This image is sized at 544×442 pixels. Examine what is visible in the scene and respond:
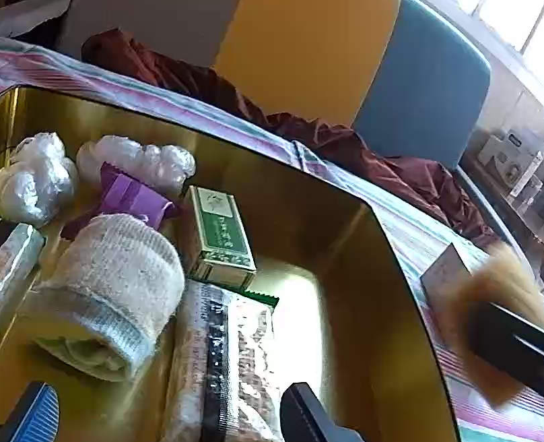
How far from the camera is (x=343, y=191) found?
0.31 meters

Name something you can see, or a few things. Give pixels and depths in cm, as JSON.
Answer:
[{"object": "rolled white sock", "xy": [109, 290], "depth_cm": 14.2}, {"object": "purple wrapper", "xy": [133, 200], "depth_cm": 21.5}, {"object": "gold tin tray", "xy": [392, 277], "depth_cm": 25.7}, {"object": "green box", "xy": [218, 237], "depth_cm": 22.7}]

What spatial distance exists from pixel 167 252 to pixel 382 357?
144 millimetres

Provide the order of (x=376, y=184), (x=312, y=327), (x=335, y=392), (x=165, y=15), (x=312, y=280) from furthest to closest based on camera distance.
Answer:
(x=165, y=15) > (x=376, y=184) > (x=312, y=280) > (x=312, y=327) > (x=335, y=392)

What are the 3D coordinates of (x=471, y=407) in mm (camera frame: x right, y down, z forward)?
(168, 137, 280)

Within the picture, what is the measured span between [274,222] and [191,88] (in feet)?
1.09

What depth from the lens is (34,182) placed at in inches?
7.72

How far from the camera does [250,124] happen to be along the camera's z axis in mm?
487

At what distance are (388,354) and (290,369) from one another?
2.44 inches

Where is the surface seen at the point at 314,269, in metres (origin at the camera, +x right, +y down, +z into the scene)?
(0.032, 0.035, 0.308)

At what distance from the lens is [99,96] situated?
0.35 meters

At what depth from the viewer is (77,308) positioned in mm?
132

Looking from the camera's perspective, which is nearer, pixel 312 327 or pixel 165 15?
pixel 312 327

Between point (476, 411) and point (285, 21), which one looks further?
point (285, 21)

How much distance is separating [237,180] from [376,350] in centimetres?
15.0

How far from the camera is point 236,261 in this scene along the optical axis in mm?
219

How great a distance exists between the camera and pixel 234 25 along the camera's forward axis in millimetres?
901

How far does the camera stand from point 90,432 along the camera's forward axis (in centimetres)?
13.8
